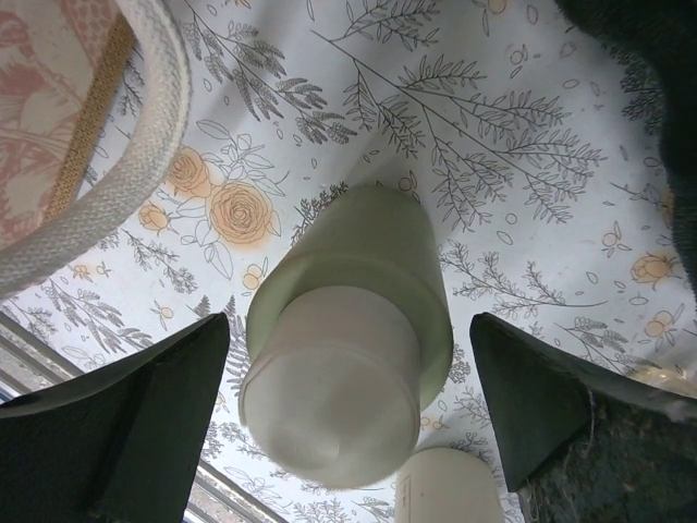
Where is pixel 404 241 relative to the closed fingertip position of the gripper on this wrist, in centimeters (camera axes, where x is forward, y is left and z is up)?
(0.4, -1.9, 2.8)

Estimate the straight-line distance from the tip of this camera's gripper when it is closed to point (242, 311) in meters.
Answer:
0.15

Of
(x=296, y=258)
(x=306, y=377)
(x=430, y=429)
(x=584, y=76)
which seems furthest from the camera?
(x=430, y=429)

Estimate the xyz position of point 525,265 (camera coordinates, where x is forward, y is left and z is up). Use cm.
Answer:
(24.5, -10.0, 0.1)

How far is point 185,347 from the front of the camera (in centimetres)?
11.2

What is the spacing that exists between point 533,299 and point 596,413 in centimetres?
18.8

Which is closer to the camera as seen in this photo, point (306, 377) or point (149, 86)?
point (306, 377)

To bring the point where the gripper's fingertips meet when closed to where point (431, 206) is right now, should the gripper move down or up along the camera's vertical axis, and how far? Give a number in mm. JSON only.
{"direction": "up", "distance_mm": 52}

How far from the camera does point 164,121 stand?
0.15 meters

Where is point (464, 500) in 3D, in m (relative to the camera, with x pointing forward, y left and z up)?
(0.256, -0.068, -0.142)

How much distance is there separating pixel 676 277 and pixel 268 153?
0.24 meters

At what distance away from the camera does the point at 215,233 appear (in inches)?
10.38

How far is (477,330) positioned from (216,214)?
0.18 m

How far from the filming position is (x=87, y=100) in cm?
24.1

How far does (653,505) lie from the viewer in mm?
63

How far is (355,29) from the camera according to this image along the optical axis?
0.707ft

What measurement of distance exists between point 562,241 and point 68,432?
9.44 inches

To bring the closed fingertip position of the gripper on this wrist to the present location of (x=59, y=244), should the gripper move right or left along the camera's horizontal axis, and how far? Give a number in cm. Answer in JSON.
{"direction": "left", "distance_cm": 9.7}

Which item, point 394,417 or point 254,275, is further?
point 254,275

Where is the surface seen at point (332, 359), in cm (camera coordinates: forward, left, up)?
(10.0, 0.5, -2.2)

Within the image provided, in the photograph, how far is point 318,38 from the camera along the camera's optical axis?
8.63 inches

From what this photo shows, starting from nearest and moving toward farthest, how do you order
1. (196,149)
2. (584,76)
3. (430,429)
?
(584,76) < (196,149) < (430,429)

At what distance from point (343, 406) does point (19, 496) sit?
2.46 inches

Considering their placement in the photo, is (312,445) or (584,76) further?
(584,76)

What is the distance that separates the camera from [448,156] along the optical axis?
0.23m

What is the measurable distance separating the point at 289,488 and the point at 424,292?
269mm

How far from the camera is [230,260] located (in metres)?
0.27
